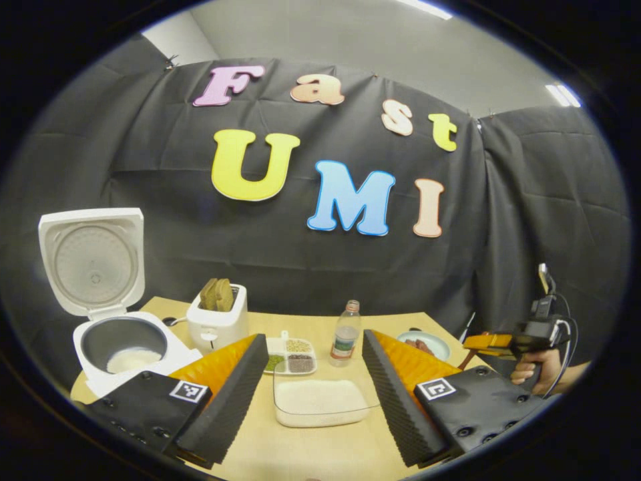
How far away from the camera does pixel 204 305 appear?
19.00 inches

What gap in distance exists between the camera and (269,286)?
0.878 metres

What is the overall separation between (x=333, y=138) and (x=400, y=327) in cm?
95.7

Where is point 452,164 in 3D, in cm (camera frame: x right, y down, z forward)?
(70.9, -46.3, 91.1)

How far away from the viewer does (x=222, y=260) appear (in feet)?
2.666

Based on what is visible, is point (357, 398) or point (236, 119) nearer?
point (357, 398)

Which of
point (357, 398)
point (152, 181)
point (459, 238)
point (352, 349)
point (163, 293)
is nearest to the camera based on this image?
point (357, 398)

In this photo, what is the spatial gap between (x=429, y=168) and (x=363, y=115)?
439 mm

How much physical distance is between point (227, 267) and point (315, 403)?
676 millimetres

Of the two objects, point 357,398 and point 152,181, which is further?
point 152,181

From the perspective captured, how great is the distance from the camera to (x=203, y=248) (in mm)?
783

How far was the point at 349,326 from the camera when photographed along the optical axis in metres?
0.492

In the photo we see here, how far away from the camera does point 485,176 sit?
2.593 feet

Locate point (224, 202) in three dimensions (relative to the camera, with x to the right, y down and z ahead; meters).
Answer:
(-0.381, -0.176, 0.777)

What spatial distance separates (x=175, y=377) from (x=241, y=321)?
0.510 m

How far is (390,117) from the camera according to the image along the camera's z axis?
0.844m

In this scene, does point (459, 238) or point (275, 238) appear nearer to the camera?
point (275, 238)

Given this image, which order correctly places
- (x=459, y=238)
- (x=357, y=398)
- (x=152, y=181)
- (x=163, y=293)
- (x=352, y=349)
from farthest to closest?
(x=459, y=238) > (x=163, y=293) > (x=152, y=181) > (x=352, y=349) > (x=357, y=398)

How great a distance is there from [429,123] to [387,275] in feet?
3.081

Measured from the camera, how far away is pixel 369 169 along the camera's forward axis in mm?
877

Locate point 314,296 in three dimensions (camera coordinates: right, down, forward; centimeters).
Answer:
(-2.7, 28.8, 92.5)

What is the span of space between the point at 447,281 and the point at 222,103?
1.536 m

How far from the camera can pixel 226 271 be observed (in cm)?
82.5
